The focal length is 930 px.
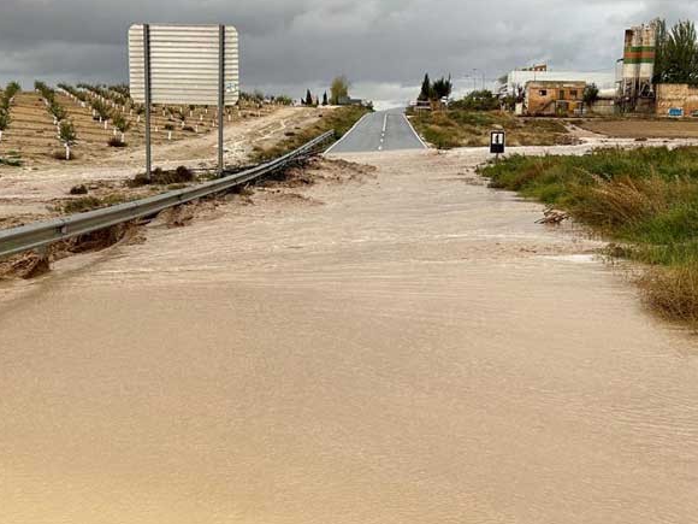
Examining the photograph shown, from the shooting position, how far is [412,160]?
40733 millimetres

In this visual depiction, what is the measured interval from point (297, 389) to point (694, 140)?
53.7m

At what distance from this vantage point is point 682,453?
509cm

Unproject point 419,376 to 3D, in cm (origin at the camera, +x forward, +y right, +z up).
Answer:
(656, 50, -81)

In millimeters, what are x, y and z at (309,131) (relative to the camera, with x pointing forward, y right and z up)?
(65156, -2730, 9101)

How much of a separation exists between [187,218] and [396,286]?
8.25 meters

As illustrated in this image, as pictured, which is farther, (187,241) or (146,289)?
(187,241)

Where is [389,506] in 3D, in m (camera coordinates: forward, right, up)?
(4.27, 0.19, -1.12)

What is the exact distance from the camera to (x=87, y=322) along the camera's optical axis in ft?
27.2

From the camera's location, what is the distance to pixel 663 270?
410 inches

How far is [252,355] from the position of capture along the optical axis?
277 inches

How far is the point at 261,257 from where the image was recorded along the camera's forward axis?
12.6 m

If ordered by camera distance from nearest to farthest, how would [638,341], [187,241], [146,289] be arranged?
[638,341]
[146,289]
[187,241]

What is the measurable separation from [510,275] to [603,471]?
6375 mm

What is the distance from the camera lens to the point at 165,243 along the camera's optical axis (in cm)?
1415

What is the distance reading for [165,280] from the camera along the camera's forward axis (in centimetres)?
1065

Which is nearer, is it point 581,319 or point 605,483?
point 605,483

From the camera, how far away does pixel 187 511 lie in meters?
4.19

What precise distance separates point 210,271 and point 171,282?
0.86 meters

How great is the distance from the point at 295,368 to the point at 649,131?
2645 inches

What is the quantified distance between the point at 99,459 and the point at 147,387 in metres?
1.37

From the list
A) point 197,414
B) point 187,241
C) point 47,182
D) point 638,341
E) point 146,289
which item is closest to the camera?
point 197,414

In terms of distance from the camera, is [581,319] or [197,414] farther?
[581,319]
